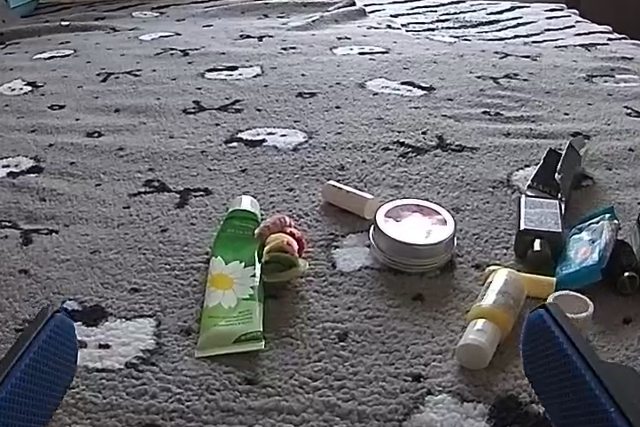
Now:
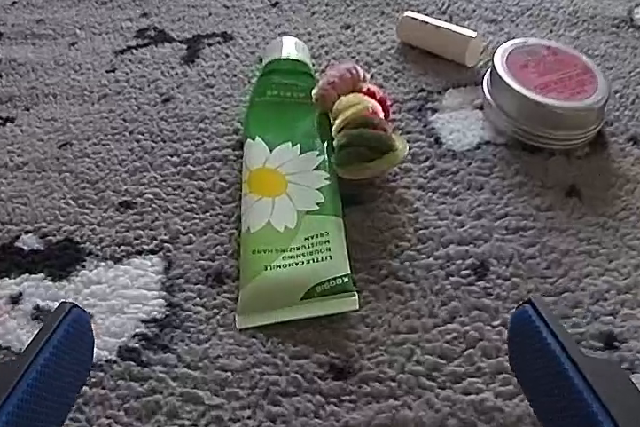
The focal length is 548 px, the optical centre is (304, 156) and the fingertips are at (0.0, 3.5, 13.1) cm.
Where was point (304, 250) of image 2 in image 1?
[238, 318]
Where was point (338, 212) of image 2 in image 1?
[261, 300]
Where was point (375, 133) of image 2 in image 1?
[286, 256]
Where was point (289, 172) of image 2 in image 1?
[235, 277]
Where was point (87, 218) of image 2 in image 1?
[109, 295]
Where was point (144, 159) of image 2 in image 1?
[147, 265]
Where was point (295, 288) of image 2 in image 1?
[230, 336]
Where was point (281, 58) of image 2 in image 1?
[240, 209]
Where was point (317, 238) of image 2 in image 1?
[246, 312]
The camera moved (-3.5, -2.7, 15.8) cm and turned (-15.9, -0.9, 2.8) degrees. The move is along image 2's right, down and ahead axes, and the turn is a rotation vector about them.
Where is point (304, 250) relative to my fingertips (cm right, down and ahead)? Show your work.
In image 1: (238, 318)
Lens distortion: too large to triangulate
Estimated depth: about 20.7 cm
Right of the camera = (x - centre x) * depth / focal length = (304 - 304) * 20.7 / 548 = 0.0 cm
Down from the camera = (y - centre y) * depth / focal length = (250 - 156) * 20.7 / 548 = 3.6 cm
Offset = (right, down, depth) - fingertips = (0.0, 3.6, 20.7) - (0.0, 3.5, 13.1) = (0.0, 0.1, 7.6) cm
Would closing now pinch that exact spot? no
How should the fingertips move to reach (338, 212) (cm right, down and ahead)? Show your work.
In image 1: (261, 300)
Lens distortion: too large to triangulate
Estimated depth: about 22.0 cm
Right of the camera = (x - centre x) * depth / focal length = (338 - 304) * 22.0 / 548 = 1.4 cm
Down from the camera = (y - centre y) * depth / focal length = (212 - 156) * 22.0 / 548 = 2.2 cm
Offset = (right, down, depth) - fingertips = (1.4, 2.2, 22.0) - (0.0, 3.5, 13.1) = (1.4, -1.3, 8.9) cm
Would closing now pinch that exact spot? no
